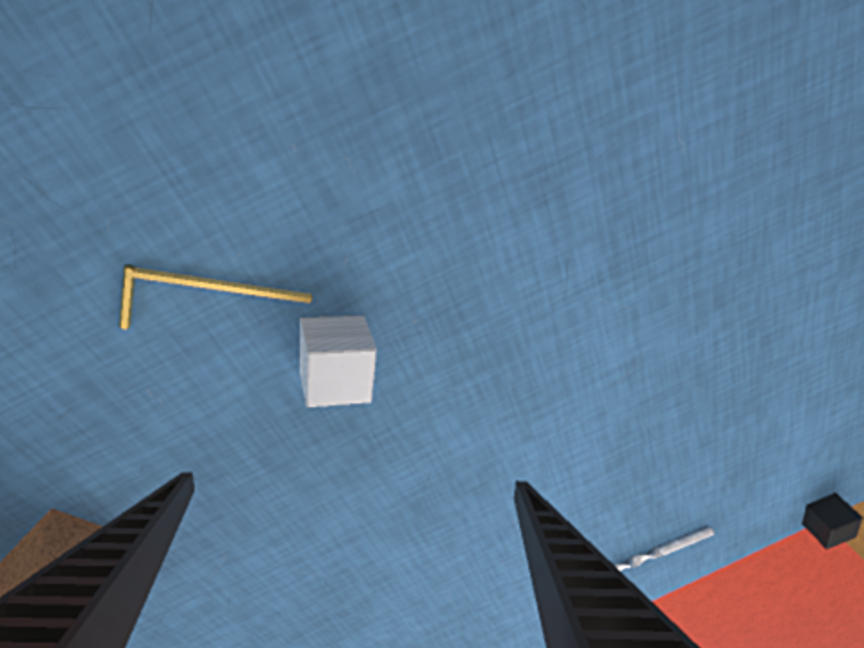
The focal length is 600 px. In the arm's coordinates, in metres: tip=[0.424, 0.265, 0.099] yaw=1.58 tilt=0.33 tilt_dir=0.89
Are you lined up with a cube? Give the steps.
Cube: at (336, 361)
Where the gripper would land: (305, 287)
Gap right in the picture: about 0.008 m
Gap up in the picture: about -0.019 m
Picture right, in the arm's axes = (cos(yaw), sin(yaw)) = (cos(1.58), sin(1.58)) = (-0.009, 1.000)
Picture up, in the arm's axes = (-sin(yaw), cos(yaw)) = (-1.000, -0.009)
Move = gap right * picture right + gap up * picture up = 0.008 * (-0.009, 1.000) + (-0.019) * (-1.000, -0.009) = (0.019, 0.008) m
Goal = tip + move = (0.424, 0.265) + (0.019, 0.008) = (0.443, 0.273) m
Length of the move = sqrt(0.019^2 + 0.008^2) = 0.021 m
Lined up (within 0.02 m)? 0.021 >= 0.02, so no
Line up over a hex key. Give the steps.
Hex key: at (191, 281)
Where the gripper would land: (305, 287)
Gap right in the picture: about -0.042 m
Gap up in the picture: about 0.008 m
Picture right, in the arm's axes = (cos(yaw), sin(yaw)) = (cos(1.58), sin(1.58)) = (-0.009, 1.000)
Picture up, in the arm's axes = (-sin(yaw), cos(yaw)) = (-1.000, -0.009)
Move = gap right * picture right + gap up * picture up = -0.042 * (-0.009, 1.000) + 0.008 * (-1.000, -0.009) = (-0.008, -0.042) m
Goal = tip + move = (0.424, 0.265) + (-0.008, -0.042) = (0.416, 0.223) m
Length of the move = sqrt((-0.008)^2 + (-0.042)^2) = 0.043 m
Already lined up (within 0.02 m)? 0.043 >= 0.02, so no
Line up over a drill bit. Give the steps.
Drill bit: at (668, 547)
Where the gripper would land: (305, 287)
Gap right in the picture: about 0.237 m
Gap up in the picture: about -0.229 m
Picture right, in the arm's axes = (cos(yaw), sin(yaw)) = (cos(1.58), sin(1.58)) = (-0.009, 1.000)
Picture up, in the arm's axes = (-sin(yaw), cos(yaw)) = (-1.000, -0.009)
Move = gap right * picture right + gap up * picture up = 0.237 * (-0.009, 1.000) + (-0.229) * (-1.000, -0.009) = (0.227, 0.239) m
Goal = tip + move = (0.424, 0.265) + (0.227, 0.239) = (0.651, 0.504) m
Length of the move = sqrt(0.227^2 + 0.239^2) = 0.330 m
Already lined up (within 0.02 m)? 0.330 >= 0.02, so no
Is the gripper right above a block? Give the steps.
Block: at (832, 520)
Where the gripper would land: (305, 287)
Gap right in the picture: about 0.361 m
Gap up in the picture: about -0.220 m
Picture right, in the arm's axes = (cos(yaw), sin(yaw)) = (cos(1.58), sin(1.58)) = (-0.009, 1.000)
Picture up, in the arm's axes = (-sin(yaw), cos(yaw)) = (-1.000, -0.009)
Move = gap right * picture right + gap up * picture up = 0.361 * (-0.009, 1.000) + (-0.220) * (-1.000, -0.009) = (0.217, 0.363) m
Goal = tip + move = (0.424, 0.265) + (0.217, 0.363) = (0.641, 0.628) m
Length of the move = sqrt(0.217^2 + 0.363^2) = 0.423 m
Lined up (within 0.02 m)? 0.423 >= 0.02, so no
